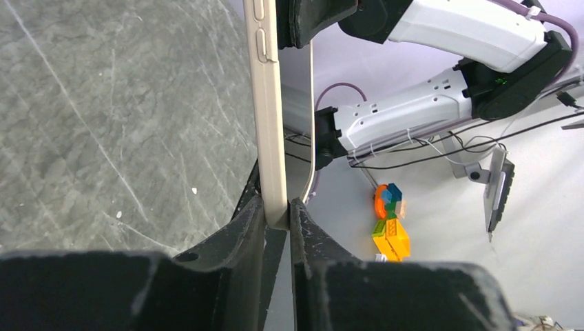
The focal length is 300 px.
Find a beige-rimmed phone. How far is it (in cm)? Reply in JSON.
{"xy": [274, 207], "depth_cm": 12.9}
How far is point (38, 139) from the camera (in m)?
0.284
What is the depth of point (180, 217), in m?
0.380
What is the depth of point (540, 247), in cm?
124.3
